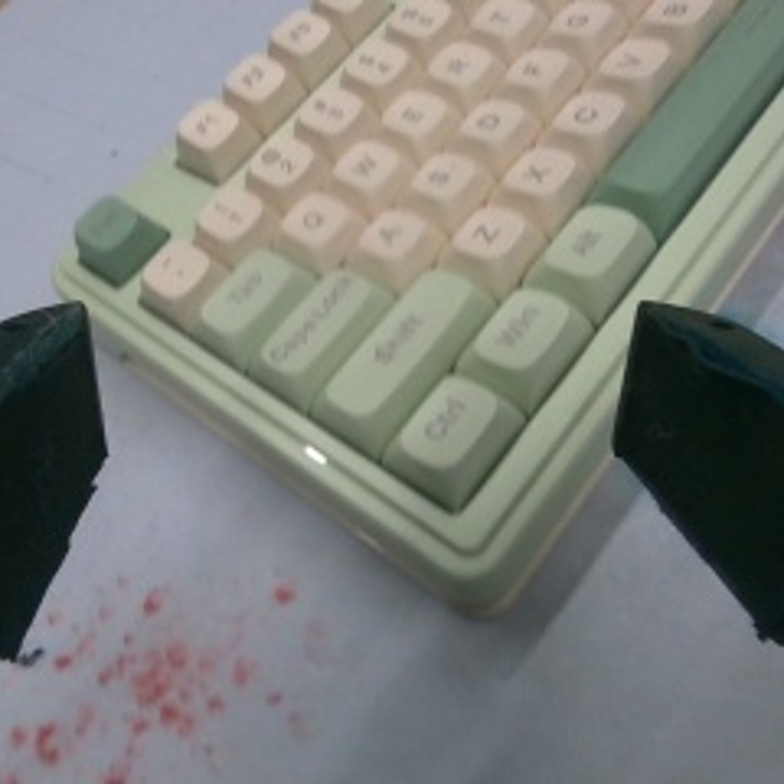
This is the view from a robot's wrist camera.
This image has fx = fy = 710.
Operator: width of the Ctrl key at (452, 445)? Use a full sentence.
Robot: A gripper closing on the Ctrl key at (452, 445) needs an opening of about 16mm.
Operator: Estimate the distance from the camera to the keyboard. Use a full sentence.
Robot: The keyboard has a depth from the camera of 158mm.
